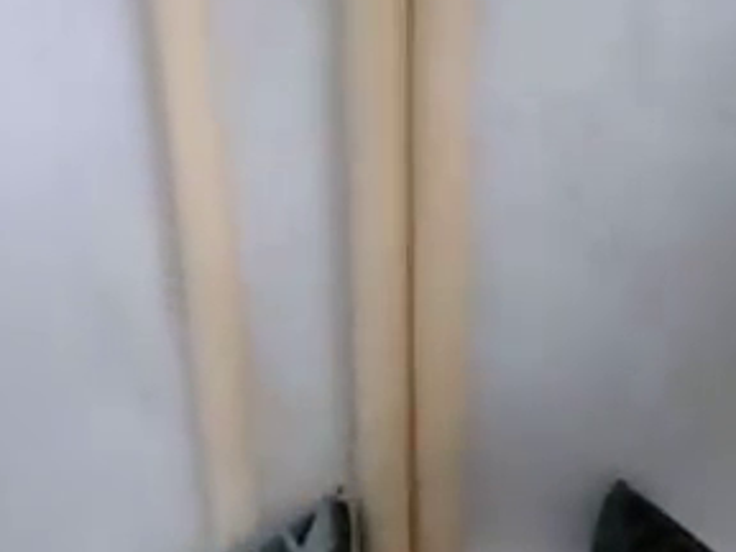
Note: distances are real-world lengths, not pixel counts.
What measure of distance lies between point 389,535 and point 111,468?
0.035m

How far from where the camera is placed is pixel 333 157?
12.6 cm

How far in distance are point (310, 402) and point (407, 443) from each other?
0.041 feet

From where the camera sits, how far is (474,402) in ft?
0.434

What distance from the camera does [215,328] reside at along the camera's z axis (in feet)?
0.437

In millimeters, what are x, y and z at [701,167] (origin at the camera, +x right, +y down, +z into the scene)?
(35, -11, 120)

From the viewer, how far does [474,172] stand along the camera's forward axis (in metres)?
0.123

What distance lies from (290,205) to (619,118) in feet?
0.120

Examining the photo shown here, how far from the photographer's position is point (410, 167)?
0.124 meters

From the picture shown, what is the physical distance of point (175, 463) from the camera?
0.141m

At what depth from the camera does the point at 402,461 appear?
0.136 m

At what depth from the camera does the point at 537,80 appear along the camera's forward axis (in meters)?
0.119

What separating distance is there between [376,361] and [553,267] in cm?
2.3

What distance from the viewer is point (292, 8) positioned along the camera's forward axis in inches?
4.74

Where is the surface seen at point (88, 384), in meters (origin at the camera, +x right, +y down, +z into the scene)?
(-0.033, 0.013, 0.137)

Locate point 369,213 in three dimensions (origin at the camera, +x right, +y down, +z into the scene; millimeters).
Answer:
(0, -7, 125)
